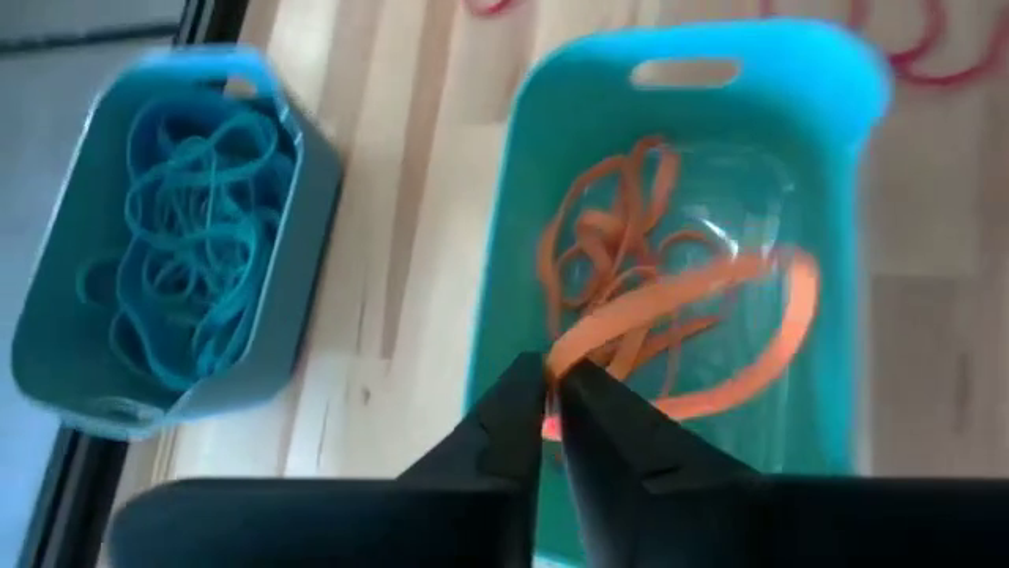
Is the breadth of the grey-blue basket at (308, 174) smaller than 5 cm? Yes or no?
=> no
The teal-green basket at (514, 237) and the grey-blue basket at (308, 174): which of them is farther from the lens?
=> the grey-blue basket
